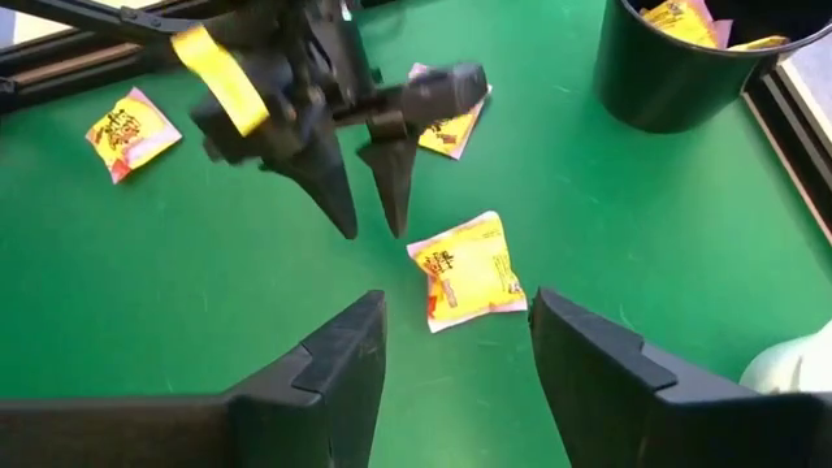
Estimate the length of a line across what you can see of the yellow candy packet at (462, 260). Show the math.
True size ≈ 7.3 cm
Edge pixels: (453, 228), (478, 316)
Apparent size = sqrt((478 - 453)^2 + (316 - 228)^2) = 91 px
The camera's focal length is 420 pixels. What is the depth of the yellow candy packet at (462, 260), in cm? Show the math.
Depth = focal length * true size / apparent size = 420 * 7.3 / 91 = 33.7 cm
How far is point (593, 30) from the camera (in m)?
0.403
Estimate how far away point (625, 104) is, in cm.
34.3
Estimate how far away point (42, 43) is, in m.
0.463
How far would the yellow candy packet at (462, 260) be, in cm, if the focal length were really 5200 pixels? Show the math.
Depth = focal length * true size / apparent size = 5200 * 7.3 / 91 = 417.1 cm
